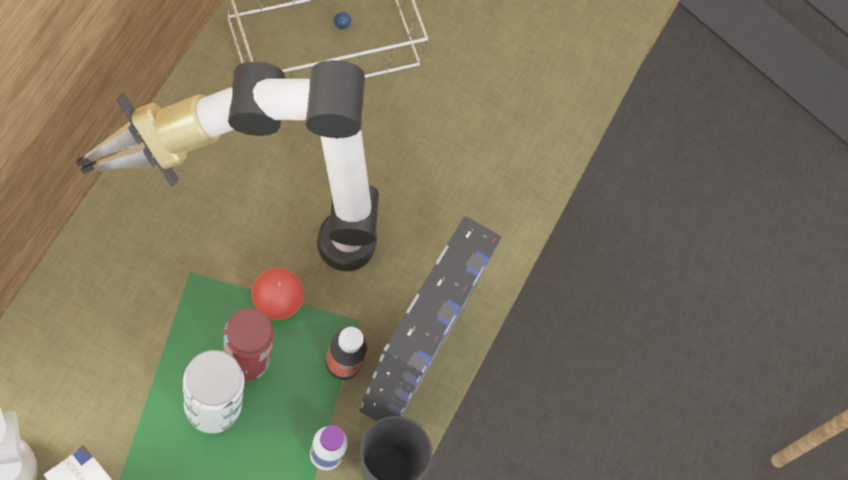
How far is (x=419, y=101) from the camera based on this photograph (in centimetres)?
210.8

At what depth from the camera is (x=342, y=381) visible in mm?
1938

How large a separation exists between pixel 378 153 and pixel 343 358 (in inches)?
13.61

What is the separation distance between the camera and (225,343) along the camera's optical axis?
182.1 centimetres

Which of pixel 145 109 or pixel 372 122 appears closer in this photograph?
pixel 145 109

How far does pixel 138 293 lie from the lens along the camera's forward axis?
1942 millimetres

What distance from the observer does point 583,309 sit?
3052mm

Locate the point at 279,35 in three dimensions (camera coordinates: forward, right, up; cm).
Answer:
(211.4, -21.0, 29.8)

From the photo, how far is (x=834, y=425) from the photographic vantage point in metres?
2.70

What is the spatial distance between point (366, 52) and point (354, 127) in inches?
18.23

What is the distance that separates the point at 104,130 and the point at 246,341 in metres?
0.79

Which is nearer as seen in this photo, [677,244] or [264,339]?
[264,339]

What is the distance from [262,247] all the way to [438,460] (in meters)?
1.03

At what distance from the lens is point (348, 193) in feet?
5.86

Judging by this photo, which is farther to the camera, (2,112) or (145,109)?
(2,112)

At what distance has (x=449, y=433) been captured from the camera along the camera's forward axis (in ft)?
9.55

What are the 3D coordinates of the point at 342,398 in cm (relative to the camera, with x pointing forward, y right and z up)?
(193.0, -10.8, -21.1)
